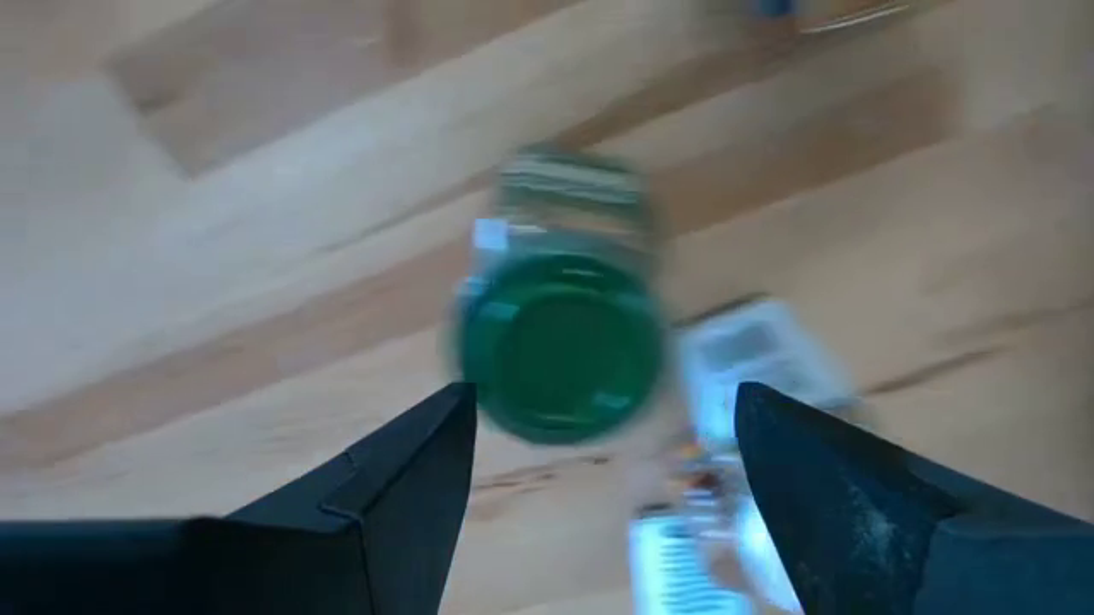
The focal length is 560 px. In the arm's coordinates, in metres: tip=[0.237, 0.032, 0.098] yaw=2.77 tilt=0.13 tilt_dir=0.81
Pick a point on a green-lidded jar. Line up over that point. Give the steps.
Green-lidded jar: at (559, 349)
Going straight down, the gripper lands at: (610, 388)
Offset right in the image ~ -0.011 m
Offset up in the image ~ 0.008 m
Image right, in the arm's axes = (cos(yaw), sin(yaw)) = (cos(2.77), sin(2.77)) = (-0.932, 0.363)
Image up, in the arm's axes = (-sin(yaw), cos(yaw)) = (-0.363, -0.932)
Move = offset right * image right + offset up * image up = -0.011 * (-0.932, 0.363) + 0.008 * (-0.363, -0.932) = (0.007, -0.011) m
Goal = tip + move = (0.237, 0.032) + (0.007, -0.011) = (0.244, 0.021) m
Length of the move = sqrt(0.007**2 + (-0.011)**2) = 0.013 m
Already lined up (within 0.02 m)? 0.013 < 0.02, so yes
